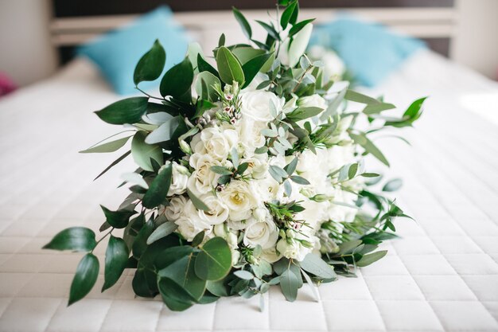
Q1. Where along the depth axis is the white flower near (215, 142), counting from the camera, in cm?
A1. 80.7 centimeters

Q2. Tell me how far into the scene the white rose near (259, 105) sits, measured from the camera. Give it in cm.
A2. 84.7 centimeters

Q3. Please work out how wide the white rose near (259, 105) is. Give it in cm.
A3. 5.6 centimeters

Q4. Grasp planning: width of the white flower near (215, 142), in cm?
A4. 5.9 centimeters

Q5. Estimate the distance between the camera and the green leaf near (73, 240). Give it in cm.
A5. 77.3 centimeters

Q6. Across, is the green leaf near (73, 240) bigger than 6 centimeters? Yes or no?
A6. no

